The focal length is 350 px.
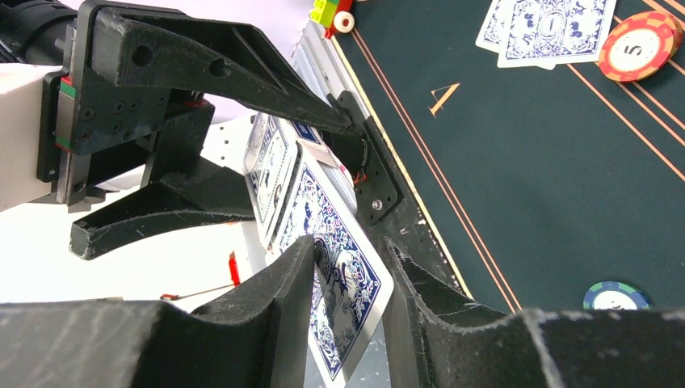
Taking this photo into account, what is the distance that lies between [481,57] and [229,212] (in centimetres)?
28.2

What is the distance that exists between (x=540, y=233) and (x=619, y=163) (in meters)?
0.078

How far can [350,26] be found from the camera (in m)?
0.502

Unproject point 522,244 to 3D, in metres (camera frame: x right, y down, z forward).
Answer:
(0.152, 0.040, 0.306)

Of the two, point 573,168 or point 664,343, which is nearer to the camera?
point 664,343

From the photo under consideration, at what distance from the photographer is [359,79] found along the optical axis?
501 millimetres

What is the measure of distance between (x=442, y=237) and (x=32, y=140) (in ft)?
1.102

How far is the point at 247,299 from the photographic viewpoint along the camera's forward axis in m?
0.079

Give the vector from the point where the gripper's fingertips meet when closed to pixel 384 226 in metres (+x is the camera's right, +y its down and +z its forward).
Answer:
(0.047, 0.010, 0.305)

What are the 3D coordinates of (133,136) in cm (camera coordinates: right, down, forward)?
(-10.0, -2.9, 16.2)

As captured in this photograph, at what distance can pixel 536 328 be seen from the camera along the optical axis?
3.2cm

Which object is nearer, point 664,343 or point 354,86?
point 664,343

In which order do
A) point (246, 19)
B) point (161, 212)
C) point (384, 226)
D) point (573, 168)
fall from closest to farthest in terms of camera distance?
point (161, 212) < point (573, 168) < point (384, 226) < point (246, 19)

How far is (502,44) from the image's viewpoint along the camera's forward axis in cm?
32.3

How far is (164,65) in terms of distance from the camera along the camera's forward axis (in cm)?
13.3

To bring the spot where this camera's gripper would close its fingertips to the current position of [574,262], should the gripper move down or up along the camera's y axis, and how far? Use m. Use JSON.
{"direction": "down", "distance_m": 0.024}

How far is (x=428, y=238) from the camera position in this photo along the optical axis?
0.392 metres

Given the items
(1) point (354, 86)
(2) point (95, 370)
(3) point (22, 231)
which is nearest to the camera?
(2) point (95, 370)

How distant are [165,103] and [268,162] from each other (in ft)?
0.188

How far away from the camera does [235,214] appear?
0.685 ft

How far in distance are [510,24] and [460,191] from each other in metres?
0.160

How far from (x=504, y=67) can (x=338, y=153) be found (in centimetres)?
20.9

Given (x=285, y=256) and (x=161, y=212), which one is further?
(x=161, y=212)

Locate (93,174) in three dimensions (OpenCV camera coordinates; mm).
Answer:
(-119, -11, 161)

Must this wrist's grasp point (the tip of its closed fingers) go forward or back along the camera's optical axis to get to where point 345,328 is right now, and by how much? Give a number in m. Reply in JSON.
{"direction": "back", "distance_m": 0.025}

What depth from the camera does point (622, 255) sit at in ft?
0.811

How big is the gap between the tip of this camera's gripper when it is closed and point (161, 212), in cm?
10.4
